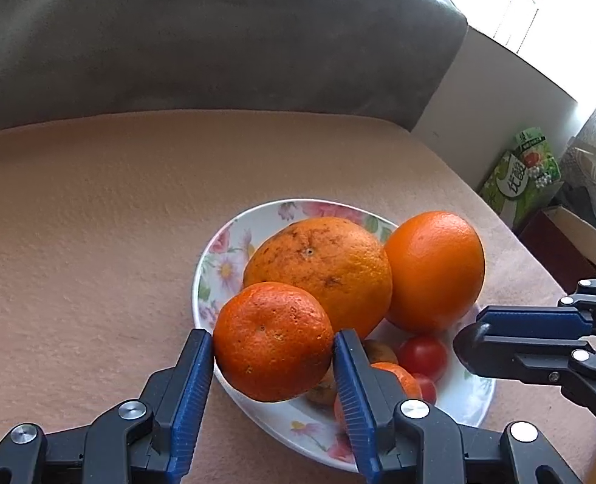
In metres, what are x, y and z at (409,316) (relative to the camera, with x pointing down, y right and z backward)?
(0.040, 0.060, -0.191)

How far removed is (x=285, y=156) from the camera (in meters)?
0.329

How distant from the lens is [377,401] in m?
0.083

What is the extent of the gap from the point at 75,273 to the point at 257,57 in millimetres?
241

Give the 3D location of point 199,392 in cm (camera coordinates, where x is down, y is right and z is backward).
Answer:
(4.1, -2.6, -9.3)

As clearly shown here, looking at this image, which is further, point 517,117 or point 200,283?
point 517,117

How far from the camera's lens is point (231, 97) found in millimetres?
331

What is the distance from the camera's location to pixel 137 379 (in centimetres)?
15.7

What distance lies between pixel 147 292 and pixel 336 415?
0.390ft

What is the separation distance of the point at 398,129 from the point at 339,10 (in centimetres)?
19.6

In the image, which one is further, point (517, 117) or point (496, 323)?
point (517, 117)

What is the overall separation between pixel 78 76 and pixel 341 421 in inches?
11.05

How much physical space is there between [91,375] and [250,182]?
0.621ft

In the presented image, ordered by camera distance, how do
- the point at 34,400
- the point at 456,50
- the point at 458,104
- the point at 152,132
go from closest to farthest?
the point at 34,400
the point at 152,132
the point at 456,50
the point at 458,104

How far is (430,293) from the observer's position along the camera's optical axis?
18.5 cm

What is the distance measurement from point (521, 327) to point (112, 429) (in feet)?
0.561

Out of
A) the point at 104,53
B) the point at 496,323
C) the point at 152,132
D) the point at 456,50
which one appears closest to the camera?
the point at 496,323

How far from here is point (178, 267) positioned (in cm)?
21.3

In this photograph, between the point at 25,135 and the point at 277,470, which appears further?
the point at 25,135

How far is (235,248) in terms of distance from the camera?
20.5 cm

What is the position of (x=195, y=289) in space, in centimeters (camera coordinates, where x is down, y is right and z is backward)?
(2.2, -4.8, -16.8)

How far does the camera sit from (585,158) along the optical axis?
0.863 metres

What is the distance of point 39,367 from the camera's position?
0.140m
